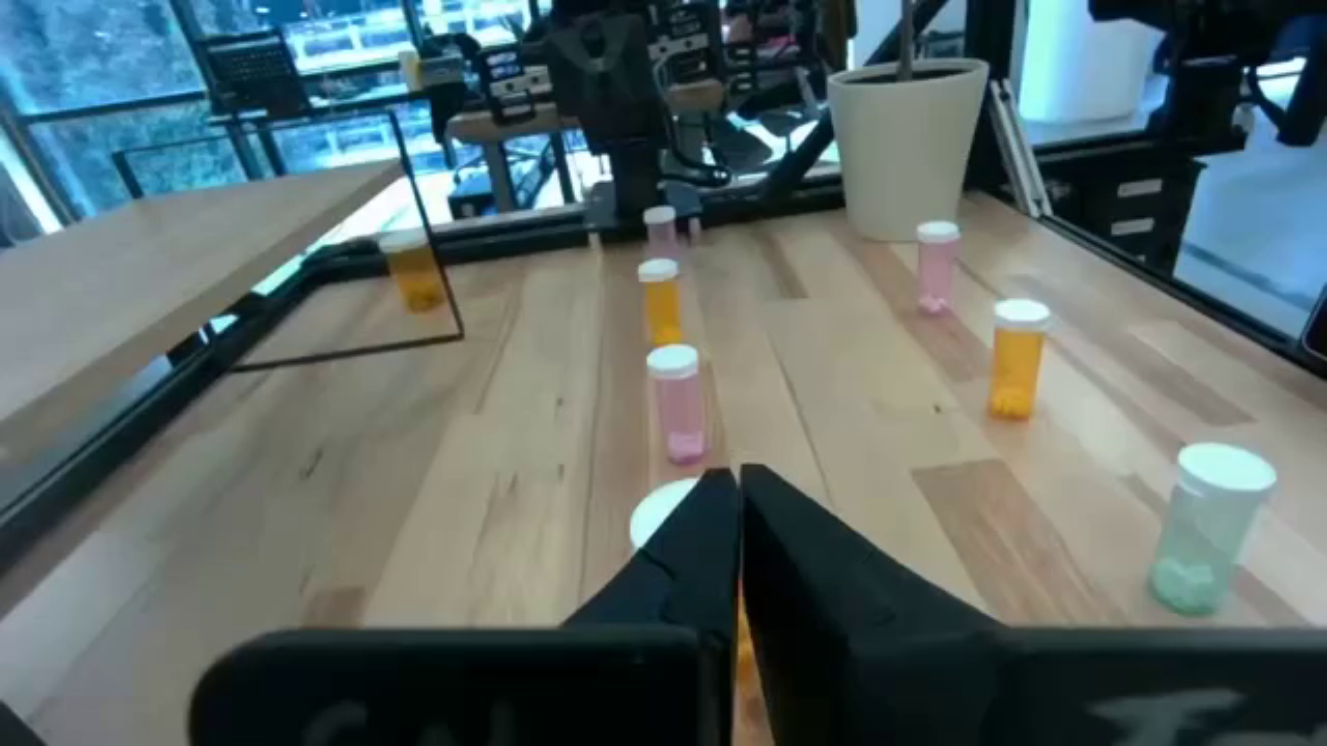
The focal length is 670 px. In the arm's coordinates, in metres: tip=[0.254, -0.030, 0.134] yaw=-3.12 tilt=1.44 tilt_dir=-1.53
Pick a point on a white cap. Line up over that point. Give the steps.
White cap: pixel (1224, 469)
Where the gripper would land: below the picture
Error right in the picture ≈ 0.167 m
Error up in the picture ≈ 0.095 m
Picture right, in the arm's axes = (cos(yaw), sin(yaw)) = (cos(-3.12), sin(-3.12)) = (-1.000, -0.022)
Picture up, in the arm's axes = (-sin(yaw), cos(yaw)) = (0.022, -1.000)
Move = error right × picture right + error up × picture up = 0.167 × (-1.000, -0.022) + 0.095 × (0.022, -1.000) = (-0.165, -0.099) m
Target = tip + move = (0.254, -0.030) + (-0.165, -0.099) = (0.089, -0.129) m
Distance to move = √((-0.165)² + (-0.099)²) = 0.192 m
Already lined up (within 0.02 m)? 0.192 ≥ 0.02, so no
